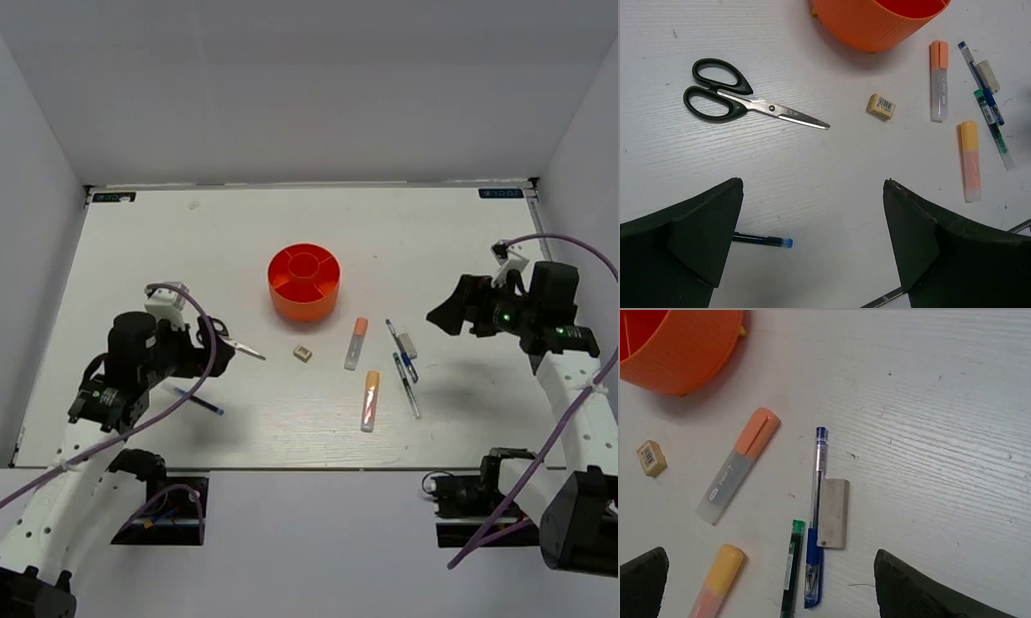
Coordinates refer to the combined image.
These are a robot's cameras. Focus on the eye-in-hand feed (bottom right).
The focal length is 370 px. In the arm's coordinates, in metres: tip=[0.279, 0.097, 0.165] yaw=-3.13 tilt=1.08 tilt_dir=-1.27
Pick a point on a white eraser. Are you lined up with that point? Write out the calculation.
White eraser: pixel (833, 513)
Spot straight below the gripper: (872, 558)
Offset right in the image ≈ -0.028 m
Offset up in the image ≈ 0.034 m
Image right, in the arm's axes = (cos(yaw), sin(yaw)) = (cos(-3.13), sin(-3.13)) = (-1.000, -0.012)
Image up, in the arm's axes = (-sin(yaw), cos(yaw)) = (0.012, -1.000)
Move = offset right × image right + offset up × image up = -0.028 × (-1.000, -0.012) + 0.034 × (0.012, -1.000) = (0.028, -0.034) m
New position = tip + move = (0.279, 0.097) + (0.028, -0.034) = (0.307, 0.063) m
Distance to move = √(0.028² + (-0.034)²) = 0.044 m
Lined up (within 0.02 m)? 0.044 ≥ 0.02, so no
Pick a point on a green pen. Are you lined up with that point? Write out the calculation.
Green pen: pixel (787, 600)
Spot straight below the gripper: (872, 558)
Offset right in the image ≈ -0.070 m
Offset up in the image ≈ -0.036 m
Image right, in the arm's axes = (cos(yaw), sin(yaw)) = (cos(-3.13), sin(-3.13)) = (-1.000, -0.012)
Image up, in the arm's axes = (-sin(yaw), cos(yaw)) = (0.012, -1.000)
Move = offset right × image right + offset up × image up = -0.070 × (-1.000, -0.012) + (-0.036) × (0.012, -1.000) = (0.070, 0.037) m
New position = tip + move = (0.279, 0.097) + (0.070, 0.037) = (0.349, 0.134) m
Distance to move = √(0.070² + 0.037²) = 0.079 m
Lined up (within 0.02 m)? 0.079 ≥ 0.02, so no
